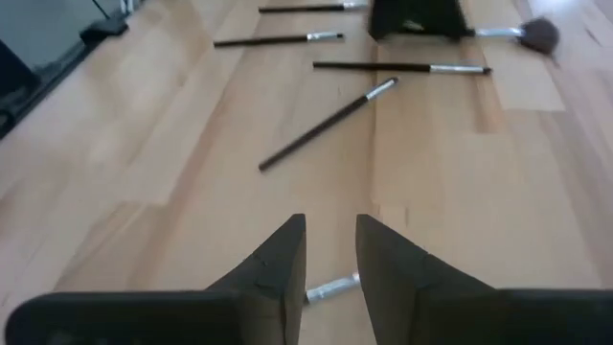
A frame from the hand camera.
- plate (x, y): not in this picture
